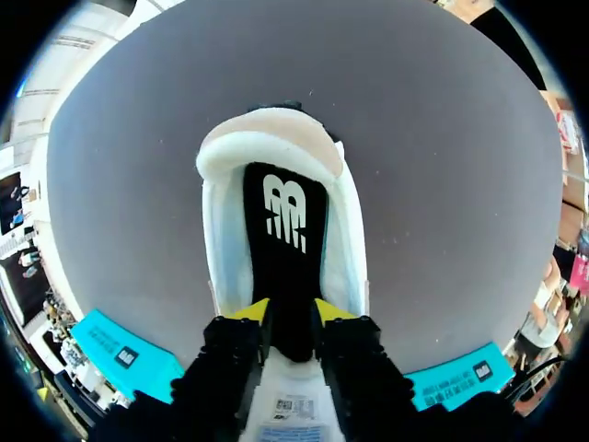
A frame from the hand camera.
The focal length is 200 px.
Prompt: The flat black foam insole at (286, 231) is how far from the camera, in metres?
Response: 0.14 metres

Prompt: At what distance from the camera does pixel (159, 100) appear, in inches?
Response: 6 inches

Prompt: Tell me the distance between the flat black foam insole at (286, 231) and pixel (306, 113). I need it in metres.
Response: 0.11 metres

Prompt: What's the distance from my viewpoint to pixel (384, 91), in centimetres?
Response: 14 centimetres

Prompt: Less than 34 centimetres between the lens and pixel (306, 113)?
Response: Yes

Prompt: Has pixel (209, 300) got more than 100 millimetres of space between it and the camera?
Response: Yes

